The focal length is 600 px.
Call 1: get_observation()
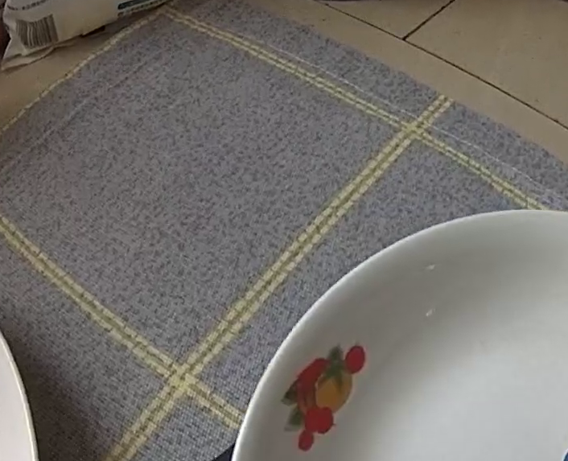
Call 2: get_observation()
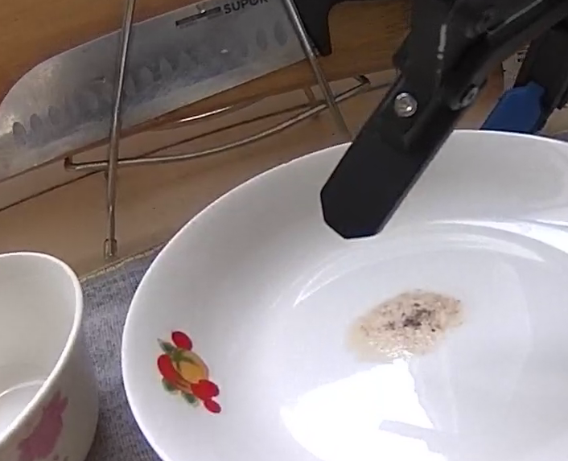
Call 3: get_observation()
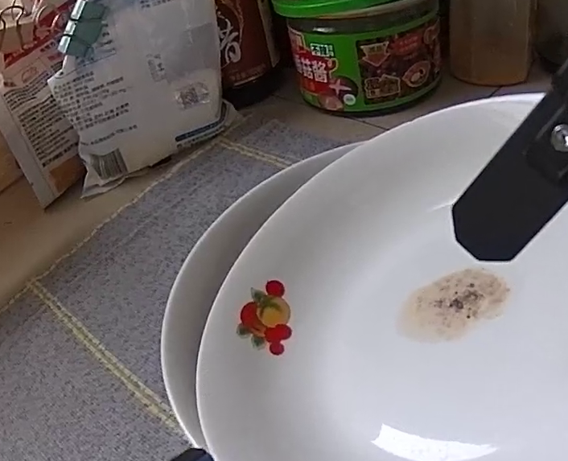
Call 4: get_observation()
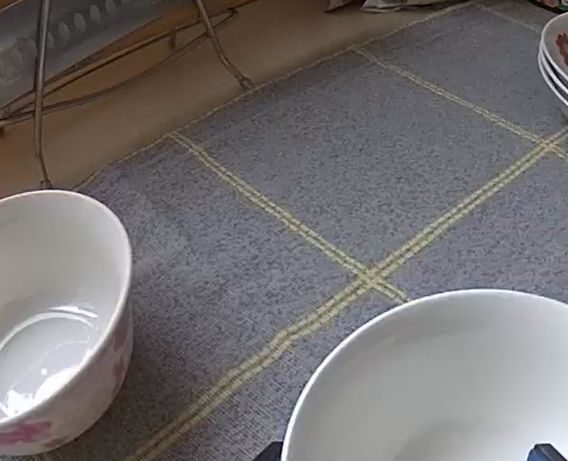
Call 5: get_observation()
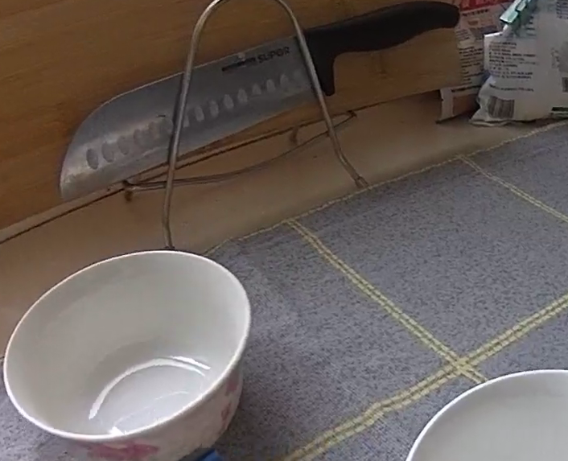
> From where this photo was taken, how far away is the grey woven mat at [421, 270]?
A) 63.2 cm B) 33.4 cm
B
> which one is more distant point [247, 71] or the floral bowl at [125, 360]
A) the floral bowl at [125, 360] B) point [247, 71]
B
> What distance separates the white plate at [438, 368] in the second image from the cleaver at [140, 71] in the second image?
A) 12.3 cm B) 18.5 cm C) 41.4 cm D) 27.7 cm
D
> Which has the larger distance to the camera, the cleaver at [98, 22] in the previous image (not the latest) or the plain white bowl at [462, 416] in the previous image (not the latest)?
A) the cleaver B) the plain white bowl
A
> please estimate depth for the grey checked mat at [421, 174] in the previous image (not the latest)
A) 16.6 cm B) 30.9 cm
B
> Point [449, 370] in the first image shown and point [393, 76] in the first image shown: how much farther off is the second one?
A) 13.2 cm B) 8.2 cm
A
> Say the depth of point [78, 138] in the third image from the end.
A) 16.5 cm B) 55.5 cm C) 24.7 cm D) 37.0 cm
D
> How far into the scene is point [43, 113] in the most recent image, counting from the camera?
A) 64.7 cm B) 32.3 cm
B
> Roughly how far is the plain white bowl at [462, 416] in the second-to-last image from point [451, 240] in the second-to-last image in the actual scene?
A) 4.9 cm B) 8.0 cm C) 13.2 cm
C
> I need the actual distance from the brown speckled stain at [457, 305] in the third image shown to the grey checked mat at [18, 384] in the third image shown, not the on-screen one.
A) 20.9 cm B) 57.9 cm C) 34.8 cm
A
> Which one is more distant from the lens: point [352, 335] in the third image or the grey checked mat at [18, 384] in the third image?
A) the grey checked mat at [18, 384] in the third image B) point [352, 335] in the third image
A
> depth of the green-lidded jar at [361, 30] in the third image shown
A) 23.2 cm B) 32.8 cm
B
